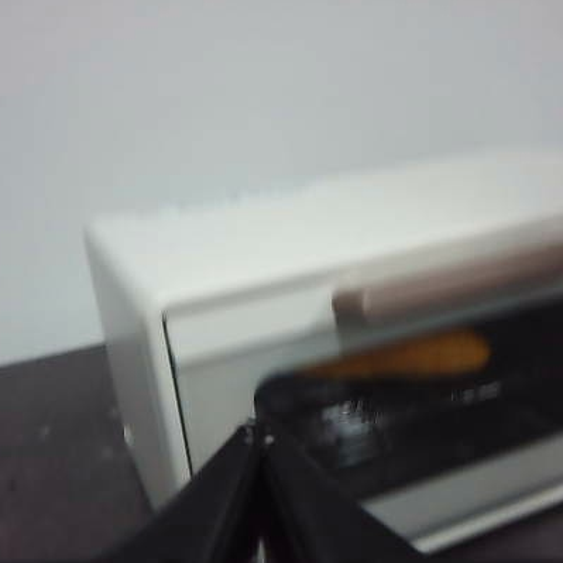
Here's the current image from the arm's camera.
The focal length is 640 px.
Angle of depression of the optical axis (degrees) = 18
